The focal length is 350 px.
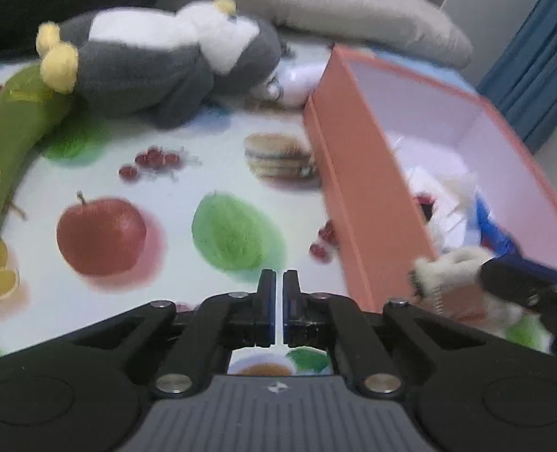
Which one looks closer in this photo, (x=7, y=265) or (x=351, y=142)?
(x=7, y=265)

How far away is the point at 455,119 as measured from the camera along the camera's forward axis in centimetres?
53.2

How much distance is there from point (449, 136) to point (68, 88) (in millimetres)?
587

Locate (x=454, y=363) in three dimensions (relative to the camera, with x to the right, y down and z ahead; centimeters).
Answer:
(3.7, 3.0, 6.5)

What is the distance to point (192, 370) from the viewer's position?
0.07 meters

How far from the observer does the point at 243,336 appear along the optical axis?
100 millimetres

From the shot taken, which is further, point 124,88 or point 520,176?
point 520,176

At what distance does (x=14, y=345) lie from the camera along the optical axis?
204 mm

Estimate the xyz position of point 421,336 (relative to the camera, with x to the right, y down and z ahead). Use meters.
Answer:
(0.035, 0.028, 0.080)

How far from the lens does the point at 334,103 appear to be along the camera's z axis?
40.9 cm

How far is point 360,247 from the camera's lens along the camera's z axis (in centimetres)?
32.9

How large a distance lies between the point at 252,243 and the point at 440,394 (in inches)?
11.49

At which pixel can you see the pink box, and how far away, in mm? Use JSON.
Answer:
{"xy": [368, 201], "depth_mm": 323}

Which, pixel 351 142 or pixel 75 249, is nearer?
pixel 75 249

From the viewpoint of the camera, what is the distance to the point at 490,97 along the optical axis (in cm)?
203.4

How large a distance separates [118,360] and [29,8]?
0.53m

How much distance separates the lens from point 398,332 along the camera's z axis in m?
0.09

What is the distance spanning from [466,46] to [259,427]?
1.20m
